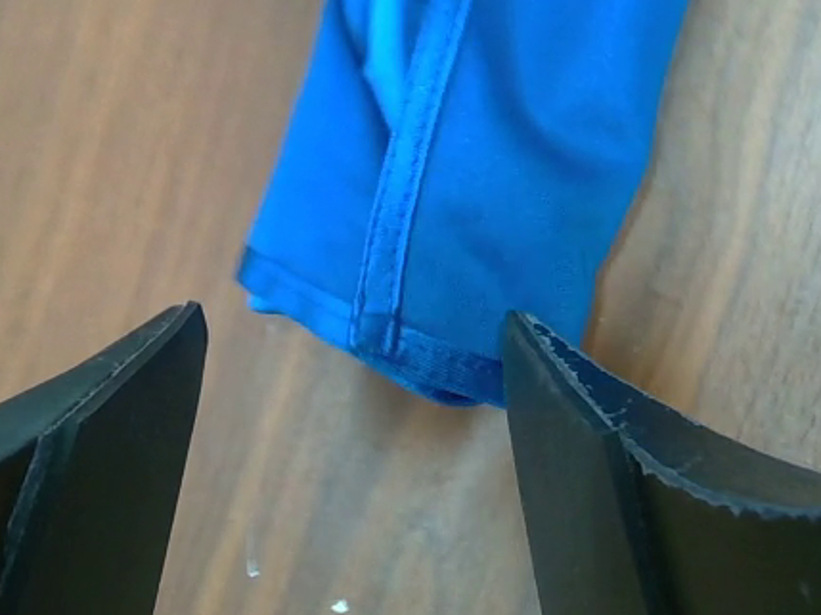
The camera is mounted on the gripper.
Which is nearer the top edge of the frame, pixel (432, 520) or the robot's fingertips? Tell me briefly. The robot's fingertips are nearer the top of the frame than pixel (432, 520).
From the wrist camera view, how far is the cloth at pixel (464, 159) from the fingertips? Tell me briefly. I estimate 43 millimetres.
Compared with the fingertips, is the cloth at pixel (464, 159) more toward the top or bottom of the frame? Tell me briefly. The cloth at pixel (464, 159) is closer to the top edge than the fingertips.
